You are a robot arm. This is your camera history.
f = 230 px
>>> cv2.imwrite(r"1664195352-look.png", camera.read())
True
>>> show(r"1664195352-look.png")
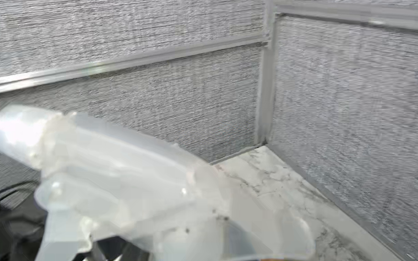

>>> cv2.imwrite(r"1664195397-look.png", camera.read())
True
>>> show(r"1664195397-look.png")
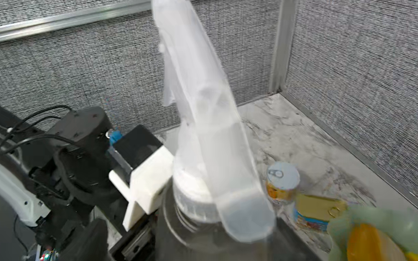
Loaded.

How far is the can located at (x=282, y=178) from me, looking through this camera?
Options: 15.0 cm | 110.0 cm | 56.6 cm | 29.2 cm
56.6 cm
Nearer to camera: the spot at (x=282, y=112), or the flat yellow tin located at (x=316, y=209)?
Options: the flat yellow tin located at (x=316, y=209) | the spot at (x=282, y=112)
the flat yellow tin located at (x=316, y=209)
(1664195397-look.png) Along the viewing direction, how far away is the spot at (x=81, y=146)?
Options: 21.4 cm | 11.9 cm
21.4 cm
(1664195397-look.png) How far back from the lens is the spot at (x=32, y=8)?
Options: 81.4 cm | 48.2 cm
48.2 cm
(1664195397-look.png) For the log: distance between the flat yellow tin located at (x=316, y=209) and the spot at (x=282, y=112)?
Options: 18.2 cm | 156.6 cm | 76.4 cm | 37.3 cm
37.3 cm
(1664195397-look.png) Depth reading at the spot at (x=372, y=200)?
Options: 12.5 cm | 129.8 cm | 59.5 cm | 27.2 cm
59.5 cm
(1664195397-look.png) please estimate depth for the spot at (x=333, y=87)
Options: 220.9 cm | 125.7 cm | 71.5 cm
71.5 cm
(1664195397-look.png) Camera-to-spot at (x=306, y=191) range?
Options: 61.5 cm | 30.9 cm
61.5 cm
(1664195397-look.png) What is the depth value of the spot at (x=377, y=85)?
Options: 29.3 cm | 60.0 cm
60.0 cm
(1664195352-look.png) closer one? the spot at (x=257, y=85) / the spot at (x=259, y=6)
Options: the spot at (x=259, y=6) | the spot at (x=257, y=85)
the spot at (x=259, y=6)
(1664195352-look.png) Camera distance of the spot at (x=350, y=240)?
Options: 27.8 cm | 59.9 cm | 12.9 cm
59.9 cm
